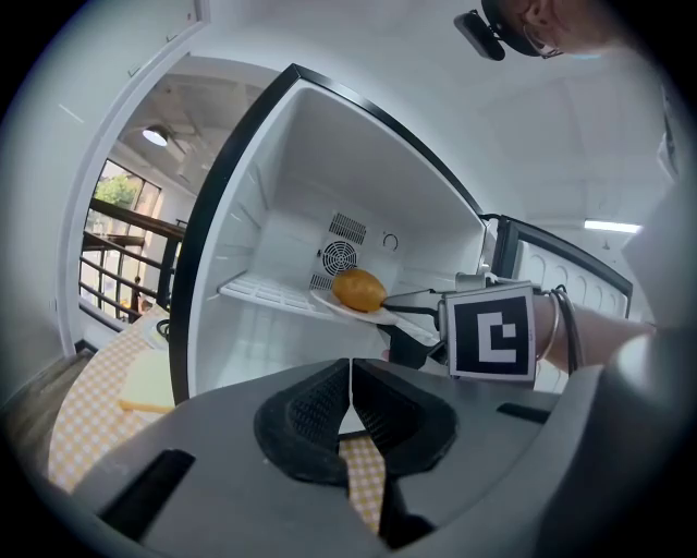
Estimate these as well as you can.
Length of the straight line joining the fridge shelf at (261, 292) and the spot at (266, 359)? Measure in inches. Roughly is fine.

About 9 inches.

In the actual world, the spot at (432, 155) is how far from the spot at (223, 257)? Measure in inches. Roughly is fine.

About 11 inches.

Range to the spot at (363, 135)? Measure in inches. Roughly is fine.

Maybe 7 inches.

Which of the two, the spot at (266, 359) or the fridge shelf at (261, 292), is further from the camera?

I'd go with the spot at (266, 359).

what depth is the spot at (318, 221) at
Measure in inches. Roughly is fine.

About 14 inches from the camera.

